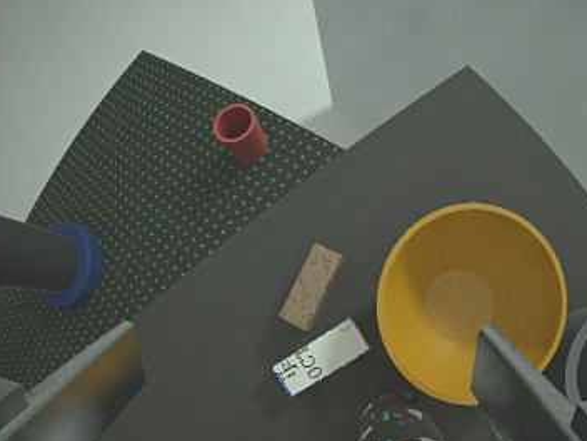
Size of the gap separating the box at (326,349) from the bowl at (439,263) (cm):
2.3
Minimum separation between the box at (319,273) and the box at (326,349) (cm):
1.0
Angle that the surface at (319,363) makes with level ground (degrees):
0
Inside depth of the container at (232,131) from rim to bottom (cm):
4.3
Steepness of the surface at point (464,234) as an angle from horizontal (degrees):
55
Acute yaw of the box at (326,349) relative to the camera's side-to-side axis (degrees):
31
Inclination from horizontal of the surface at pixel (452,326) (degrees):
0
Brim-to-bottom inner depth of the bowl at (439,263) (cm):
5.3
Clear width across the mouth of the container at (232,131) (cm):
3.1
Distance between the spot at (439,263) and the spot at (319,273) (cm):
9.3
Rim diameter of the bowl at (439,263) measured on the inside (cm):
12.7
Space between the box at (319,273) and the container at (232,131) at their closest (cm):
10.1
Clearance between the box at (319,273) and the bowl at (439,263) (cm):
3.9
